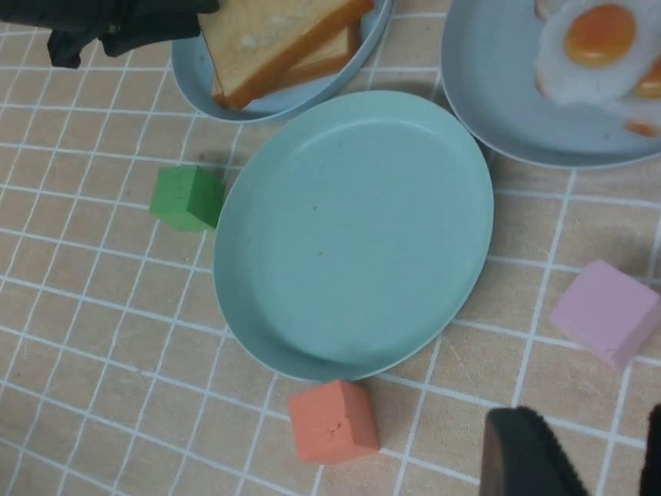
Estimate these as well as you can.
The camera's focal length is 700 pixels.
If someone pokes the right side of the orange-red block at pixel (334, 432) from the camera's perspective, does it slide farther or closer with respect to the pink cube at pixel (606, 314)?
Farther
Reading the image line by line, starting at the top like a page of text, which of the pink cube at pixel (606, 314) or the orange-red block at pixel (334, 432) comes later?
The orange-red block
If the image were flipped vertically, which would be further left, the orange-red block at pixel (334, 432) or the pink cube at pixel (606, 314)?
The orange-red block
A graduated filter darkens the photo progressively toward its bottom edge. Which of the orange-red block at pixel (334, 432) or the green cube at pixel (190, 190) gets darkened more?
The orange-red block
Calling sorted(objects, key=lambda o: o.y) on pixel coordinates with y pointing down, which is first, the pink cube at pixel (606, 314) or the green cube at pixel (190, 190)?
The green cube
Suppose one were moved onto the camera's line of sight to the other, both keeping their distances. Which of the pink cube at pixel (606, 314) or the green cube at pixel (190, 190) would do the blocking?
The pink cube
